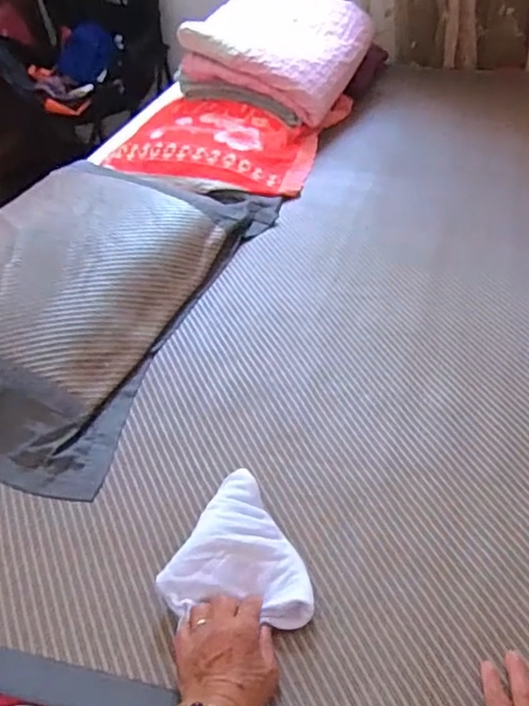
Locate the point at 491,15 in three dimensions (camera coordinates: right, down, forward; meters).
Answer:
(0.627, -0.925, 1.654)

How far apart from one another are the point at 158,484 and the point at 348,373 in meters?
0.31

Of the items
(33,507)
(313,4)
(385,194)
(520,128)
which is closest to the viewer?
(33,507)

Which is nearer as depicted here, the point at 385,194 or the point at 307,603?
the point at 307,603

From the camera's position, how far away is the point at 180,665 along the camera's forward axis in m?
0.57

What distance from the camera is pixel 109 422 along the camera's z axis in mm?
852

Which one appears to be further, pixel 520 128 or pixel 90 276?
pixel 520 128

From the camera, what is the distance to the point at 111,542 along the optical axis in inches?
28.03

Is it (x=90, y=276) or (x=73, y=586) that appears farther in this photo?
(x=90, y=276)

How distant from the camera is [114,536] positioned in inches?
28.28

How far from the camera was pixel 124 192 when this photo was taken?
113.5cm

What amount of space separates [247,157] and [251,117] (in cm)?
14.7

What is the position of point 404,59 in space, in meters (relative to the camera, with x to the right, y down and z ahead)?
(0.425, -0.874, 1.828)

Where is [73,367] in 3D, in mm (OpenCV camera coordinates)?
(-253, 21, 861)

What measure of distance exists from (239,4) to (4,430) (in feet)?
4.43

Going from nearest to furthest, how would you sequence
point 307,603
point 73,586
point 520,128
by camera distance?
1. point 307,603
2. point 73,586
3. point 520,128

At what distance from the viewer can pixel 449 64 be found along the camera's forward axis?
1781 mm

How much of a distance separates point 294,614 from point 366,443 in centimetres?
25.6

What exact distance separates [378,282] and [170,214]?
38.3cm

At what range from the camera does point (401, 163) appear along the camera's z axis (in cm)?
143.0

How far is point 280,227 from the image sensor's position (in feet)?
3.96

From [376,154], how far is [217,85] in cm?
40.2

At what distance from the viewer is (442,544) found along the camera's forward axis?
0.67 meters
